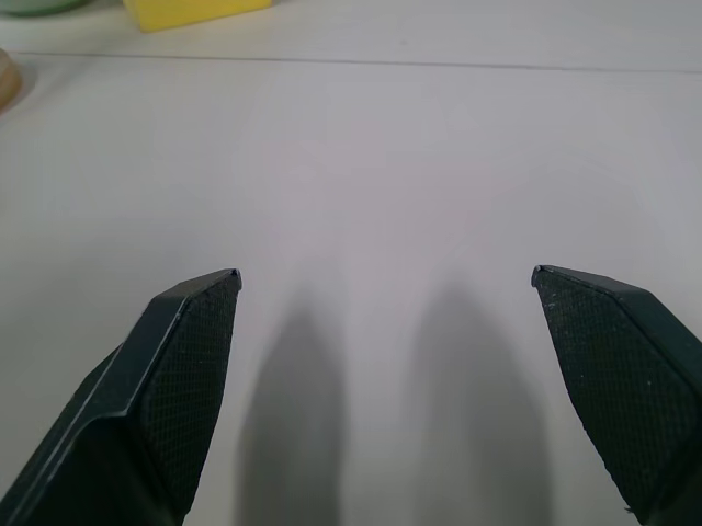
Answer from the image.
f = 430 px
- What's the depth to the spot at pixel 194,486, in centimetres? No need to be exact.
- Approx. 7 cm
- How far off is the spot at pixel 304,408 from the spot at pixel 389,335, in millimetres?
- Approx. 32 mm
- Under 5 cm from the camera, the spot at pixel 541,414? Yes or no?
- No
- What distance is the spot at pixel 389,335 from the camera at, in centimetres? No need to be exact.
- Approx. 13 cm
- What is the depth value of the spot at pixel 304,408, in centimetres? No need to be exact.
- Approx. 11 cm
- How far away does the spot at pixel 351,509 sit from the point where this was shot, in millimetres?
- Approx. 96 mm
